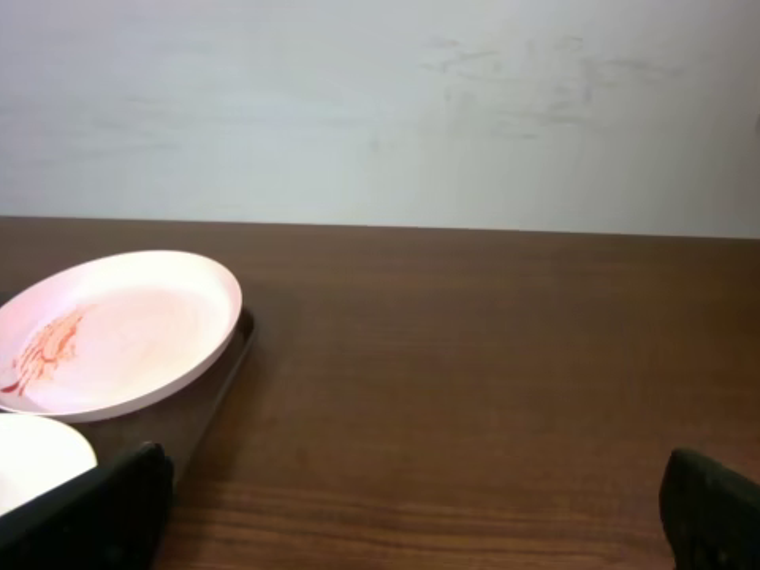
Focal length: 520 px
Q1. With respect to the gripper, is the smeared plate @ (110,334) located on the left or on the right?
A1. Left

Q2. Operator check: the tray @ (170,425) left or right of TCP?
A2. Left

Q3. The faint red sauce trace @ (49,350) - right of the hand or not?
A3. No

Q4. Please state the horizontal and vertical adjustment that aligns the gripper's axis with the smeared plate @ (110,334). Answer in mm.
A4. Left by 246 mm, down by 138 mm

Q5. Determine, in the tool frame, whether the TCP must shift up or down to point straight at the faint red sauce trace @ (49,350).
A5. Down

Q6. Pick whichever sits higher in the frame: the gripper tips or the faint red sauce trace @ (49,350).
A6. The faint red sauce trace @ (49,350)

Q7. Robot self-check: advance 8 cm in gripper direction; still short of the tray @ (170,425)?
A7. Yes

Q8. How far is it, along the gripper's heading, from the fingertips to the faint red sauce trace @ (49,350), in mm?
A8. 259 mm

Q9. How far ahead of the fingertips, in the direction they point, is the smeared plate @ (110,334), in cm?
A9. 28.3 cm

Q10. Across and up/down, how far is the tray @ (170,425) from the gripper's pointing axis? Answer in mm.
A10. Left by 162 mm, down by 155 mm

